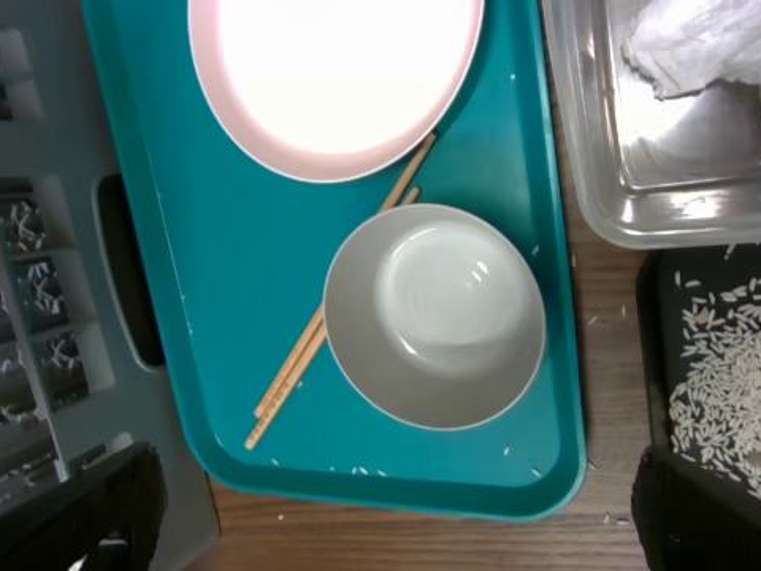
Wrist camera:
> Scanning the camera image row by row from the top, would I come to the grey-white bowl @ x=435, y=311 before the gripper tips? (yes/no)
Yes
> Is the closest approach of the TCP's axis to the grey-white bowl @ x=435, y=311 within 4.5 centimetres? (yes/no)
No
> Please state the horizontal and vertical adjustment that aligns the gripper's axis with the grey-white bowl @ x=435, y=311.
Right by 2.2 centimetres, down by 7.2 centimetres
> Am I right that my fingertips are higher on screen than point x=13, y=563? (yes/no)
Yes
